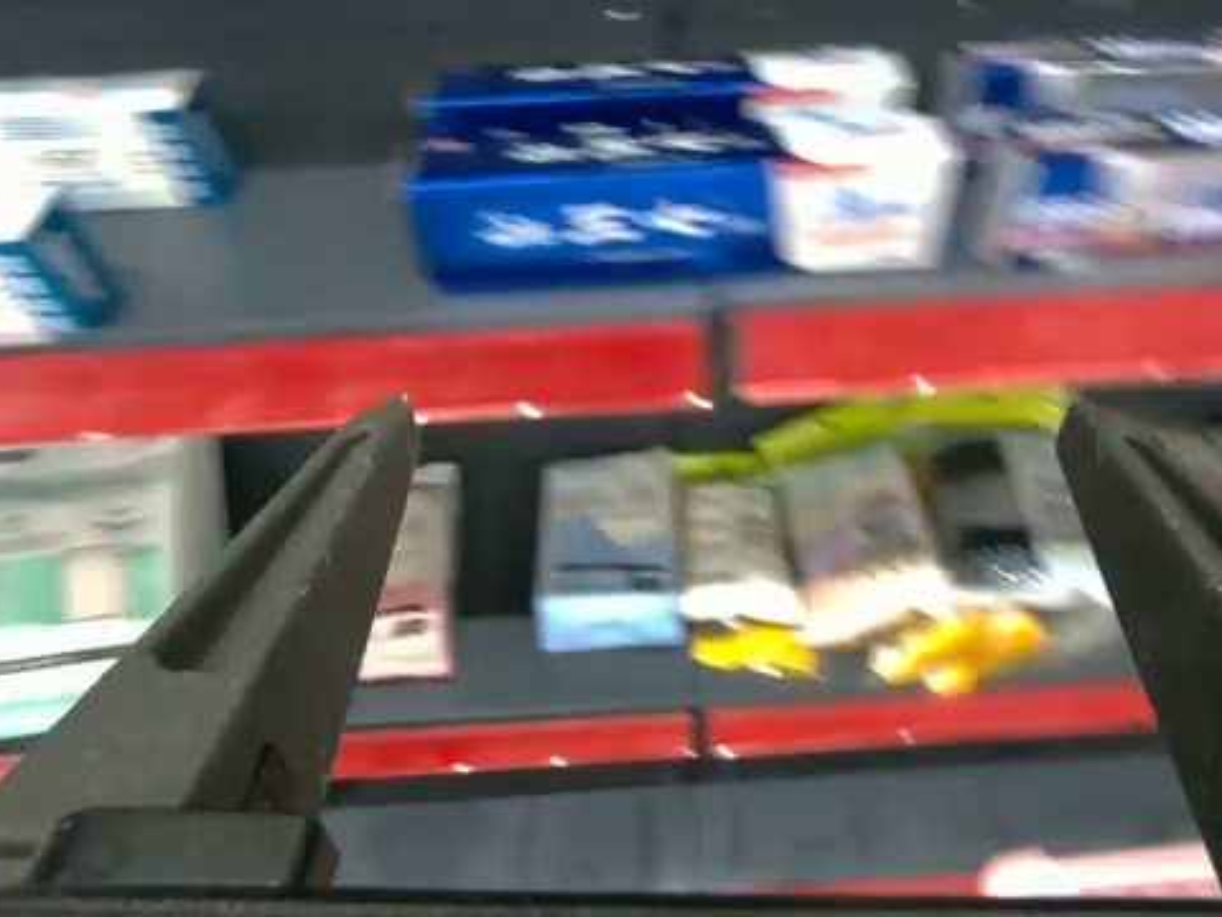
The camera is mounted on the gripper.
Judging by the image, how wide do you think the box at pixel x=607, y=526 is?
Just about 116 mm.
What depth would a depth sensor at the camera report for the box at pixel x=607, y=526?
Estimated at 743 mm.
